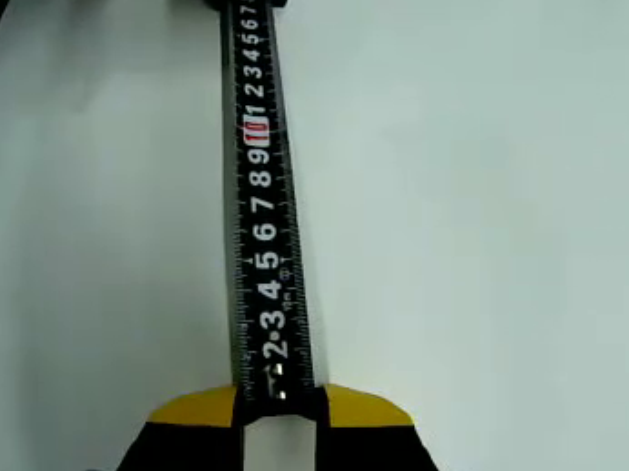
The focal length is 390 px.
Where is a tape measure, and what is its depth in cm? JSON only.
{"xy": [269, 313], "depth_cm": 11.3}
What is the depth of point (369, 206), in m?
0.147
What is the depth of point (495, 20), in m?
0.181
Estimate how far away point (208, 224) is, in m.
0.146
